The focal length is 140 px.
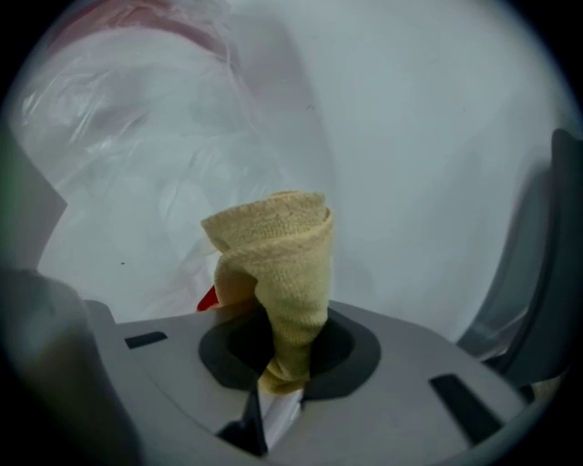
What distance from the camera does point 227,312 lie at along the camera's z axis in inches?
2.83

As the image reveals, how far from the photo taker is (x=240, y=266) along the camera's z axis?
0.205 feet

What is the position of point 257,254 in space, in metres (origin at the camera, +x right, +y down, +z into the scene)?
(-0.017, 0.010, 0.061)

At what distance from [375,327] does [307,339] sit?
40 mm

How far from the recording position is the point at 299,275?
6.5 cm

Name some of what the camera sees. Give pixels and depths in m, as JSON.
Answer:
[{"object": "folded yellow woven cloth", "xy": [278, 264], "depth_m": 0.062}]

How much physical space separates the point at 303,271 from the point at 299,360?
0.231 feet

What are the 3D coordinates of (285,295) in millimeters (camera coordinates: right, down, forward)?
(-4, 31, 64)

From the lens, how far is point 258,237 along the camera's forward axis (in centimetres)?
6.4

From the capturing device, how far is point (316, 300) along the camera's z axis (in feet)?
0.228

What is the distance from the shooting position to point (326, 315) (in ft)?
0.242

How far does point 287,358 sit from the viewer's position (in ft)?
0.244

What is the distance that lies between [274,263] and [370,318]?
6.3cm

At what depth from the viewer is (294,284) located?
2.52 inches
